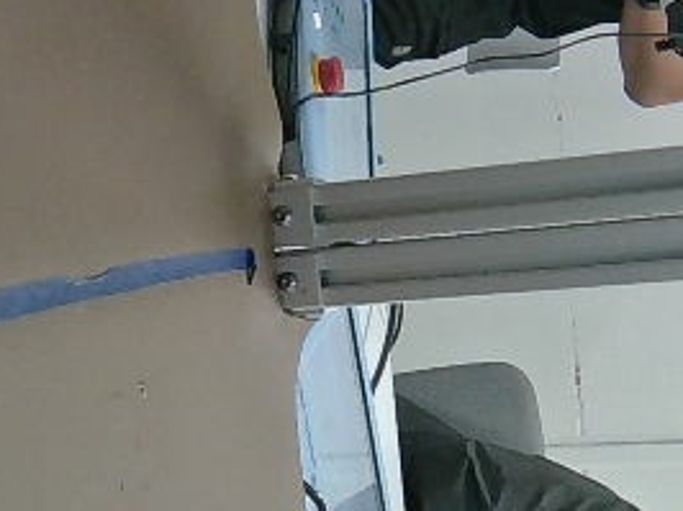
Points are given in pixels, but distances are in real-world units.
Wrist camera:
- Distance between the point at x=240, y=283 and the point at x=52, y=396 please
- 19.0cm
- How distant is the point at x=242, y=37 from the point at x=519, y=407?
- 109.6cm
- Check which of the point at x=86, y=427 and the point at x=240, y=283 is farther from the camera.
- the point at x=240, y=283
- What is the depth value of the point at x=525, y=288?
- 56.4cm
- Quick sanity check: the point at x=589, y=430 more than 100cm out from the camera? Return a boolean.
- true
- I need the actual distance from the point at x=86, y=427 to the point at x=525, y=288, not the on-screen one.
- 24.5cm
